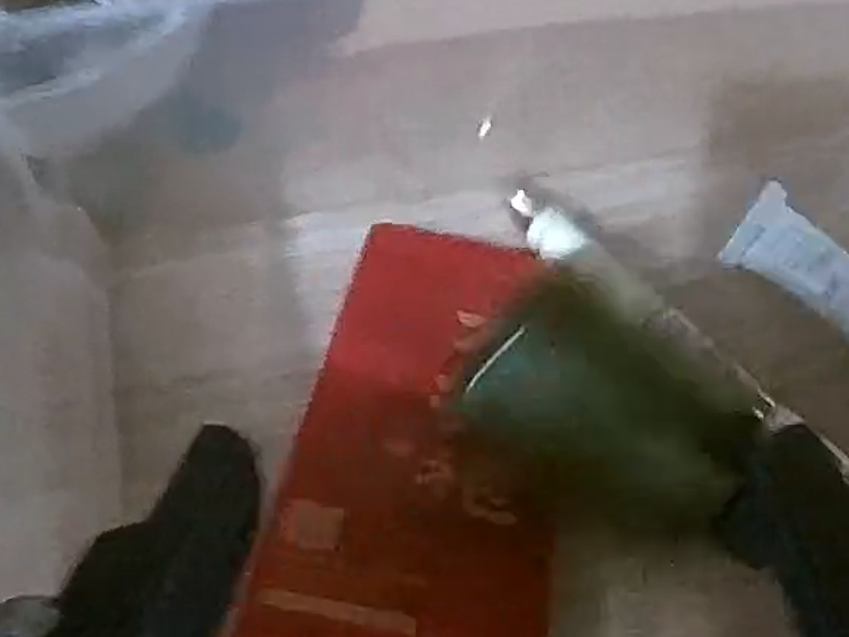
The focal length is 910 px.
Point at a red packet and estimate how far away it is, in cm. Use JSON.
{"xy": [391, 631], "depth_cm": 14.4}
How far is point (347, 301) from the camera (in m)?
0.210
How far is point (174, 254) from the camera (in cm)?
21.9
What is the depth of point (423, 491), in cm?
17.2
